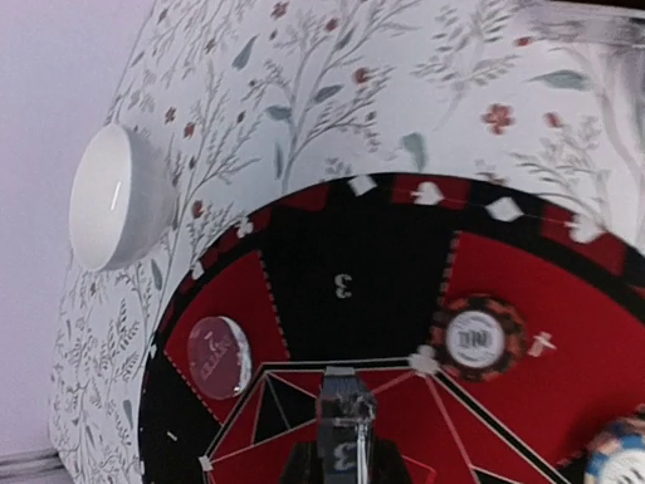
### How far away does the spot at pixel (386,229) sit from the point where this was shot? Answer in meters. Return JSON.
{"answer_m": 0.233}

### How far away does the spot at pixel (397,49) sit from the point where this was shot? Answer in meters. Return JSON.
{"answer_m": 0.241}

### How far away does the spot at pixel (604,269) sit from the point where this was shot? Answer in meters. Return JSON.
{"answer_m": 0.166}

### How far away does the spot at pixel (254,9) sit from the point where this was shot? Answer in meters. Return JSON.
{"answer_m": 0.322}

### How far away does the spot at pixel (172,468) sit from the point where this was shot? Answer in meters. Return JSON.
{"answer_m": 0.326}

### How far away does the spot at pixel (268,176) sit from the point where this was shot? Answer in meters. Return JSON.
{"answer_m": 0.289}

